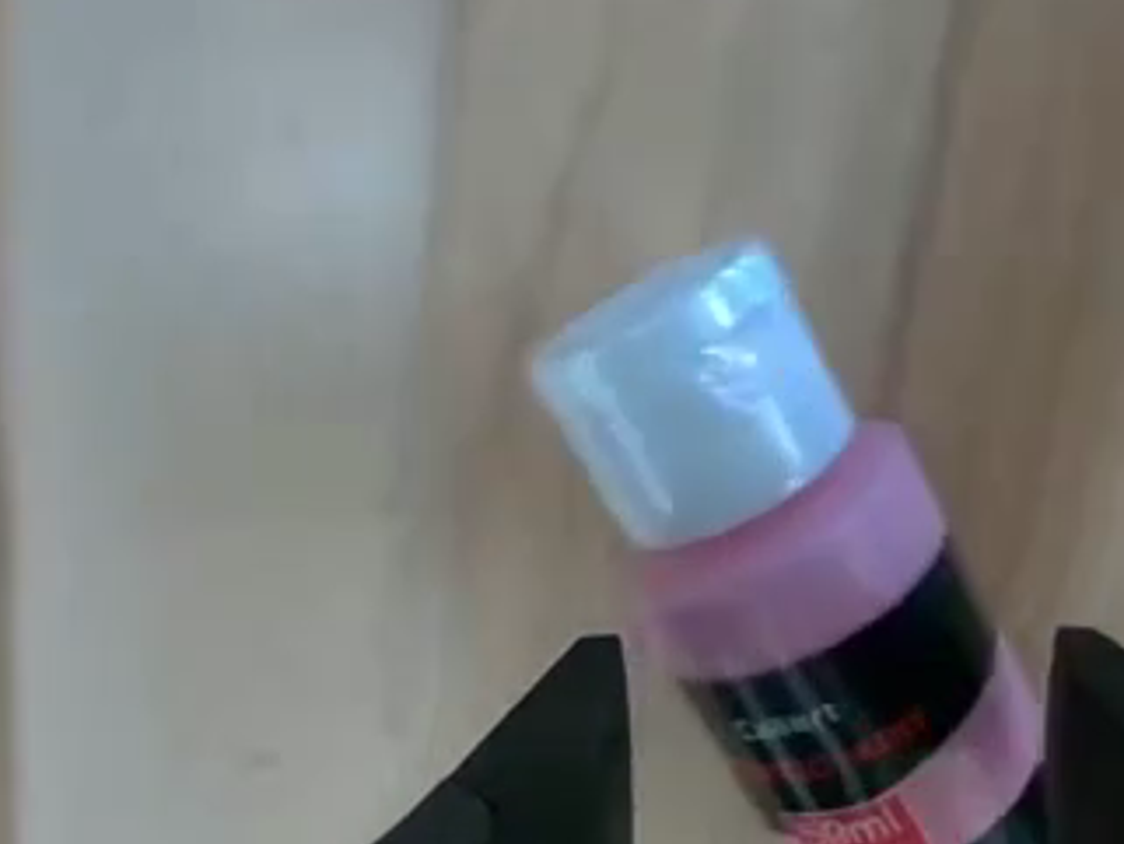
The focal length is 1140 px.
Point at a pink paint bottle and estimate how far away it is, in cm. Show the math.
Pixel: (821, 635)
Endpoints: (725, 752), (987, 619)
Size in pixels = √((987 - 725)² + (752 - 619)²) = 294 px
Real size ≈ 3.1 cm
Depth = focal length × real size / size in pixels = 1140 × 3.1 / 294 = 12.0 cm
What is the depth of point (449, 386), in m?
0.132
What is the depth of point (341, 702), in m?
0.143
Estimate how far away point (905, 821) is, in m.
0.117
